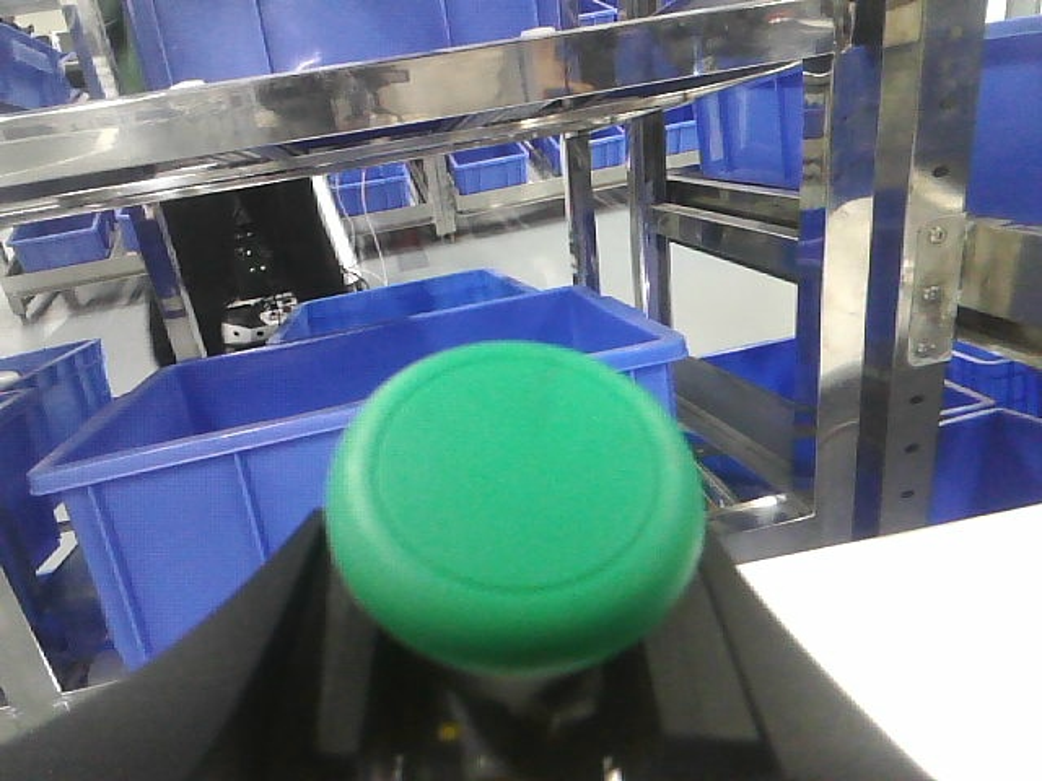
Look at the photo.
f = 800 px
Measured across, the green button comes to 3.8 cm.
